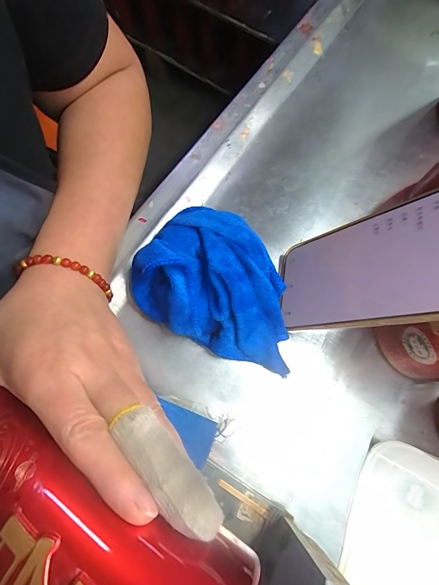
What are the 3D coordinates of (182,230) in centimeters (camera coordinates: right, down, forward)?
(-2.9, -4.9, 24.9)

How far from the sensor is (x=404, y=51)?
0.476 metres

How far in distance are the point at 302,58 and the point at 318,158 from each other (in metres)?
0.134

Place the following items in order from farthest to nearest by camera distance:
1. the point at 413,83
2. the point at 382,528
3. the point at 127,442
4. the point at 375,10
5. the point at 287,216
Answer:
the point at 375,10 → the point at 413,83 → the point at 287,216 → the point at 382,528 → the point at 127,442

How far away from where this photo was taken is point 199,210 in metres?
0.260

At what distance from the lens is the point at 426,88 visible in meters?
0.385

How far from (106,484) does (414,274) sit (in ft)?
0.699

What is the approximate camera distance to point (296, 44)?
0.363m

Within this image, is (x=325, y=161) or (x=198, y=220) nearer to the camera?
(x=198, y=220)

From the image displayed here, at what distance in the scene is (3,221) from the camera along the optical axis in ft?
0.652

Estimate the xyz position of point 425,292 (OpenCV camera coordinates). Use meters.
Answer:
(0.137, 0.000, 0.211)

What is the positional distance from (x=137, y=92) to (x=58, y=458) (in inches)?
11.75

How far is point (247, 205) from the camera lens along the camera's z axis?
307mm

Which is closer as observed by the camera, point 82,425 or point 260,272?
point 82,425

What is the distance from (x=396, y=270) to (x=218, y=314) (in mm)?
130

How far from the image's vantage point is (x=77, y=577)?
11.4cm

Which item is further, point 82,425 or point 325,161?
point 325,161

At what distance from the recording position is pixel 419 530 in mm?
235

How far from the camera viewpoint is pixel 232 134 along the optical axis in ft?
1.071

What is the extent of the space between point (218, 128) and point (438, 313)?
0.268m

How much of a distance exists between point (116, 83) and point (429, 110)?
34.2 centimetres

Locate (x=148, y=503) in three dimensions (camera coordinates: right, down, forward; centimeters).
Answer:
(-2.9, 8.5, 12.8)

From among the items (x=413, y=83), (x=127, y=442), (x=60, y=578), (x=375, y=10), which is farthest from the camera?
(x=375, y=10)
